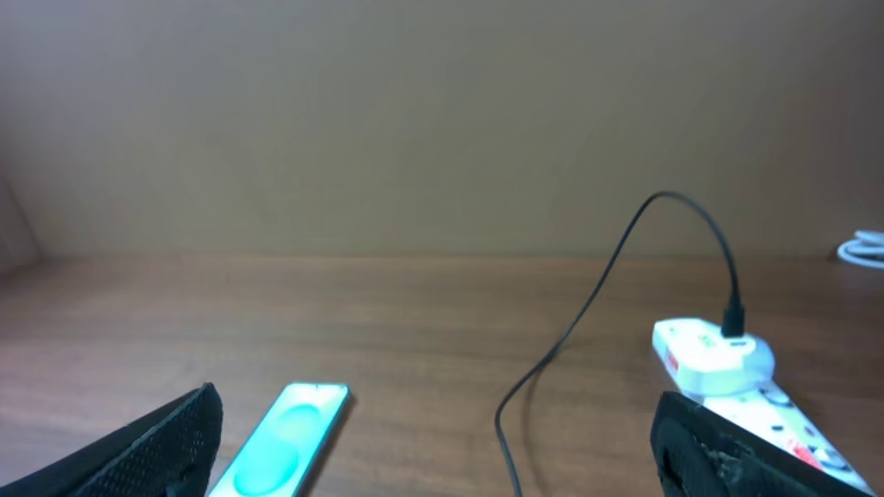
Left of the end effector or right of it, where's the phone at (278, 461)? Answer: Left.
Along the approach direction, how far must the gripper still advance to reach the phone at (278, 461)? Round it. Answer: ~7 in.
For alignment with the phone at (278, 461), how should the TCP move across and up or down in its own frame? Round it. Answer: Left 5 in and down 9 in.
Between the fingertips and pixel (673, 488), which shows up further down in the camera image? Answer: Pixel (673, 488).
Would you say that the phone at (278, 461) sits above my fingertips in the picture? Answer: No.
